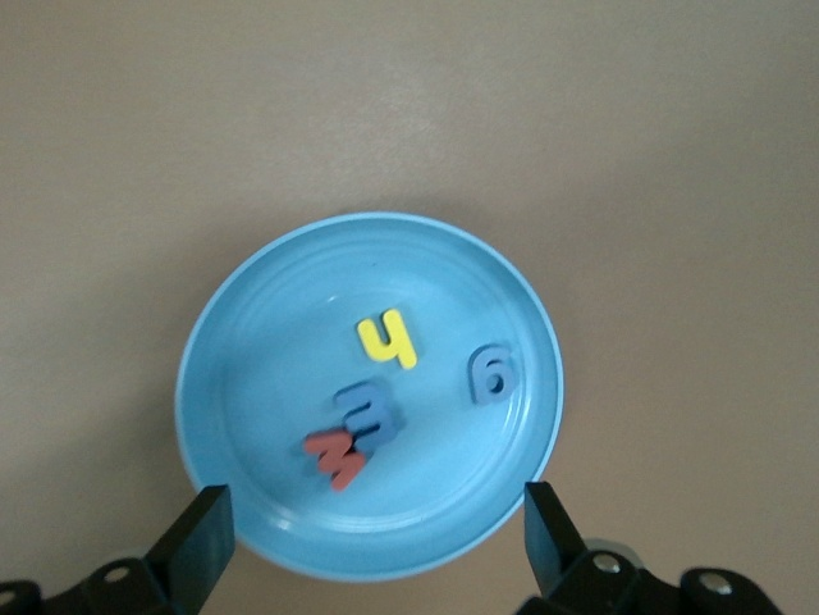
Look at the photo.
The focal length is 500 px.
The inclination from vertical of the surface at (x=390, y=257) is 69°.
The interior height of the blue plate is 2.4 centimetres.
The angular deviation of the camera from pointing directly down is 14°.
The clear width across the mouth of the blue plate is 19.1 centimetres.
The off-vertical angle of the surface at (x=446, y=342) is 88°.
